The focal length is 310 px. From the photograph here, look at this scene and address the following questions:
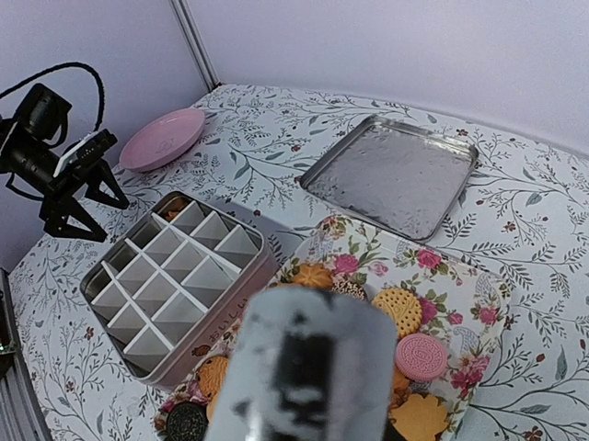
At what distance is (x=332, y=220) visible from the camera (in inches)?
13.41

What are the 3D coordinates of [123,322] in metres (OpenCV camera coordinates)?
(-0.175, 0.106, 0.276)

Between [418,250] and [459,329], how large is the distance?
0.285ft

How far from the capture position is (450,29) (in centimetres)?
36.2

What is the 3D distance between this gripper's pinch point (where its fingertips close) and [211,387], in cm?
19.4

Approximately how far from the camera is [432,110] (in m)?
0.472

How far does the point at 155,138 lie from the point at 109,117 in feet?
0.489

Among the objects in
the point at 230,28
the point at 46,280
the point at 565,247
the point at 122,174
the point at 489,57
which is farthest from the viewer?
the point at 230,28

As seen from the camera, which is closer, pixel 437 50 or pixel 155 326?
pixel 155 326

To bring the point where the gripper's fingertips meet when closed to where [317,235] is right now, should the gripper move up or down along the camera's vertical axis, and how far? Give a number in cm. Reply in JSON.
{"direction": "up", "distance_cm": 3.4}

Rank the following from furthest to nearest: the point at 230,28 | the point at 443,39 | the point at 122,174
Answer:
the point at 230,28 > the point at 122,174 > the point at 443,39

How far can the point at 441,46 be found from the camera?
391 millimetres

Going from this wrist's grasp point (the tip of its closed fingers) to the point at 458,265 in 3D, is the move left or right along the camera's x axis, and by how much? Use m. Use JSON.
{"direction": "right", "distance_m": 0.151}

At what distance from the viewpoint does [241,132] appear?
548 mm

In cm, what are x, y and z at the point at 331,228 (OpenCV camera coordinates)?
(4.0, 1.1, 34.3)

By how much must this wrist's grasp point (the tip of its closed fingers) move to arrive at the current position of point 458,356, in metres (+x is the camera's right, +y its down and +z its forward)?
(0.135, 0.063, 0.127)

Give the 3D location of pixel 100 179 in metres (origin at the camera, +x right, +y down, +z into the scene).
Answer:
(-0.286, -0.057, 0.397)

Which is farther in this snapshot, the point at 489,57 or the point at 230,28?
the point at 230,28

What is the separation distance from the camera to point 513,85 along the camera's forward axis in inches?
13.96

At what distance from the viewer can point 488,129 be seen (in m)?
0.400

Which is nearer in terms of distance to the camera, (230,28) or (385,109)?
(385,109)

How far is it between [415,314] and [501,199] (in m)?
0.187

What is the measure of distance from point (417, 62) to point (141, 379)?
55.1cm

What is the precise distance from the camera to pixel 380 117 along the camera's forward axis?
0.459m

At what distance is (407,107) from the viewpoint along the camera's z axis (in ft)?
1.583

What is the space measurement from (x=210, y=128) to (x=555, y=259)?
1.989 ft
